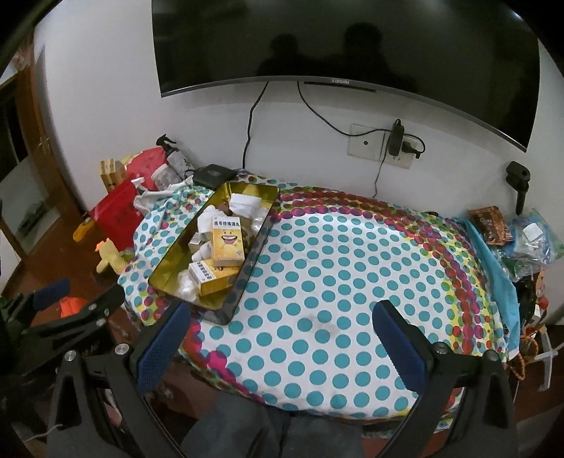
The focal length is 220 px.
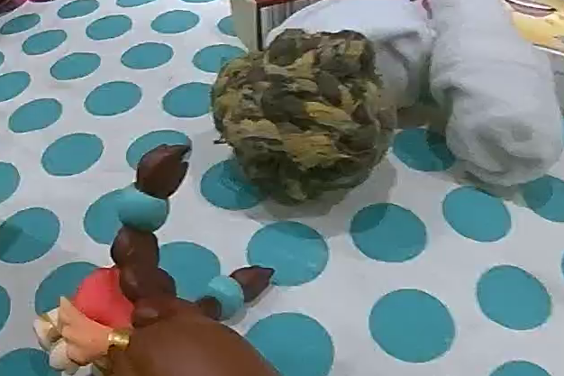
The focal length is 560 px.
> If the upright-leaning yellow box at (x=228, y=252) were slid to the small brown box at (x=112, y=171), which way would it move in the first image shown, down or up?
up
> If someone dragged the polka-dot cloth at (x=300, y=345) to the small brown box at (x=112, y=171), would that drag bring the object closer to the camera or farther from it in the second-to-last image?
farther
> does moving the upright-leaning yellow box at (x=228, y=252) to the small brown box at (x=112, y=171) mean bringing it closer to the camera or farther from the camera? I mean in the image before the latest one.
farther
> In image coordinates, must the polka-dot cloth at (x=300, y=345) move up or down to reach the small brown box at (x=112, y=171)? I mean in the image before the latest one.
up
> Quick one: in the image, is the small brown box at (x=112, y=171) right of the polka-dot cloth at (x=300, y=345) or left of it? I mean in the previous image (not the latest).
left
